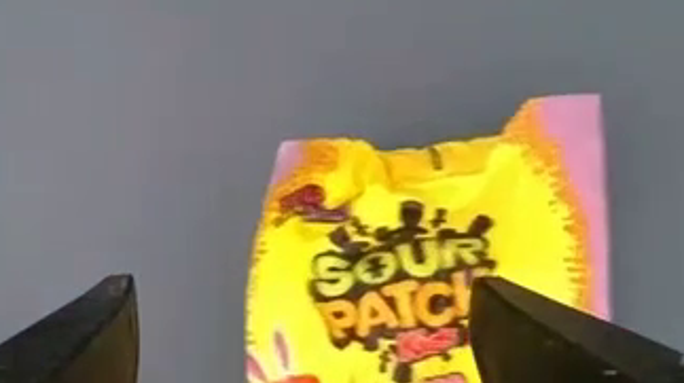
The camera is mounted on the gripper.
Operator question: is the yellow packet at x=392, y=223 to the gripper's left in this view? no
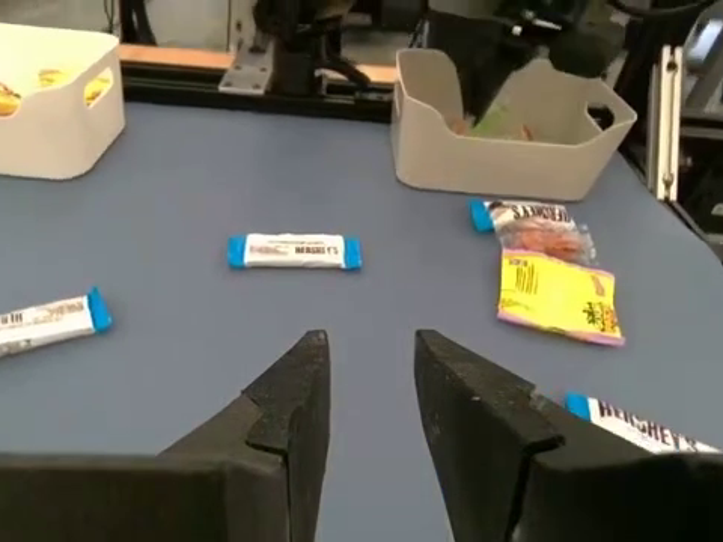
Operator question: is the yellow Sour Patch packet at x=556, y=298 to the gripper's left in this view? no
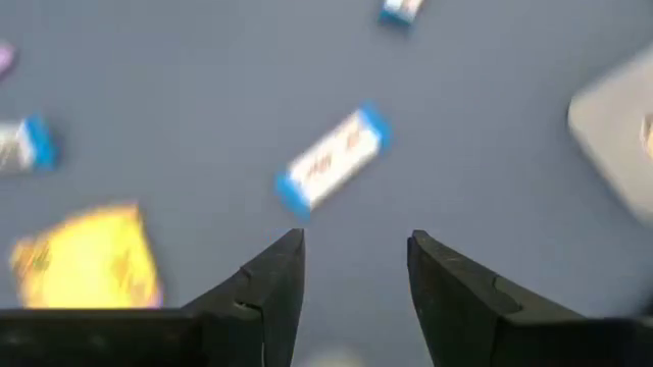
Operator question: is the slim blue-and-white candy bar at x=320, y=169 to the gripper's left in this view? yes
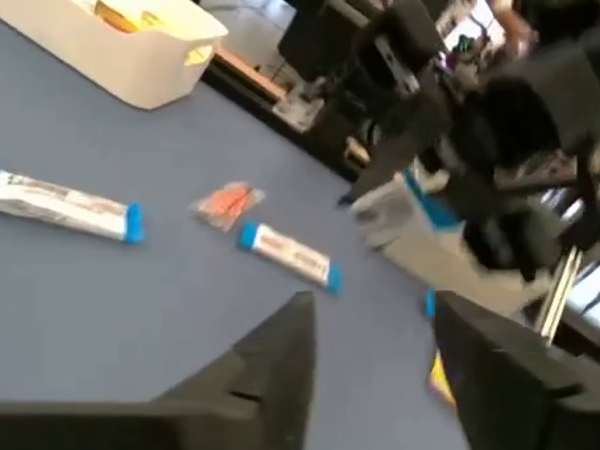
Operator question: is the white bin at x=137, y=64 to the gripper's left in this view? yes
